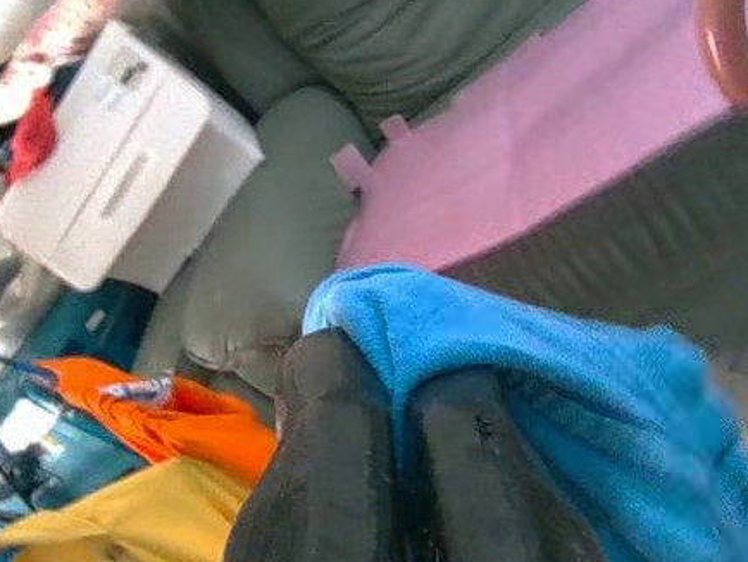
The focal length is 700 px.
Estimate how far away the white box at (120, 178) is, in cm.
103.2
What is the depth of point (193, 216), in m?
1.09
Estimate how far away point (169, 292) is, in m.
1.12
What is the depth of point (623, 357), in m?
0.10
